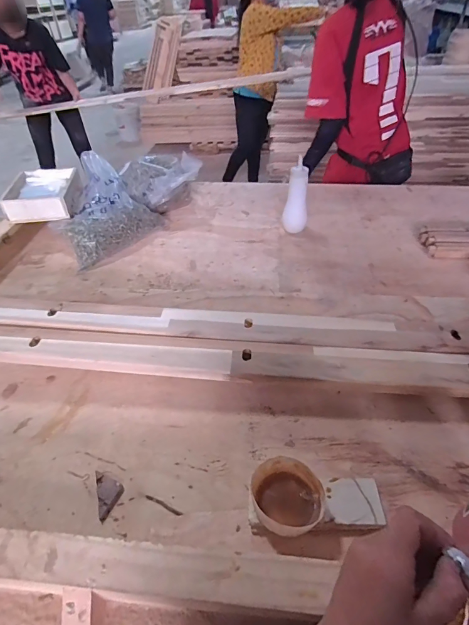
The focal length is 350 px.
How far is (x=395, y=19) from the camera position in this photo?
1.137 meters

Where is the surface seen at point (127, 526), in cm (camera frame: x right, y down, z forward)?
(-13.7, 27.5, 44.9)

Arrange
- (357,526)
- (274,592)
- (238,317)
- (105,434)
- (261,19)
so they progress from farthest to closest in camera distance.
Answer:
(261,19), (238,317), (105,434), (357,526), (274,592)

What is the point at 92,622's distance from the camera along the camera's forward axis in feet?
1.179

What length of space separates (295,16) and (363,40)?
4.145 feet

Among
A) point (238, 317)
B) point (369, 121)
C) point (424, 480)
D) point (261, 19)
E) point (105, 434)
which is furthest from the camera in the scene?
point (261, 19)

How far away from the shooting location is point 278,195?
42.98 inches

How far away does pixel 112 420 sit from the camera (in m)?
0.556

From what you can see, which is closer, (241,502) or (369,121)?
(241,502)

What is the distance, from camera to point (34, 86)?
6.750 feet

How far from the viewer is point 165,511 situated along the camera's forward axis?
461 millimetres

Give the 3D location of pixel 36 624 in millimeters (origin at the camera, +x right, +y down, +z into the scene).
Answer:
(-217, 342, 383)

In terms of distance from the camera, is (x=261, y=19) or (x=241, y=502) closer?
(x=241, y=502)

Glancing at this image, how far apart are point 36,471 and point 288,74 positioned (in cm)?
239.1

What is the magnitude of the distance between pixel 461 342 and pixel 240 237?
1.862ft

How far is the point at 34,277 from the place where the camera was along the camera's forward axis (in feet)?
2.697

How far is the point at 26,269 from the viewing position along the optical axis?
84.7cm

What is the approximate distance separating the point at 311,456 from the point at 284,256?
500 mm

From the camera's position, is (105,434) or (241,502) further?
(105,434)

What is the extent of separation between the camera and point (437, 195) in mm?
1075

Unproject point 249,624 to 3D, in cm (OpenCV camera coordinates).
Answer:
(1.6, 33.5, 37.6)

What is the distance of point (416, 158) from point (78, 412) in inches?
88.74

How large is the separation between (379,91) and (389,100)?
0.061 metres
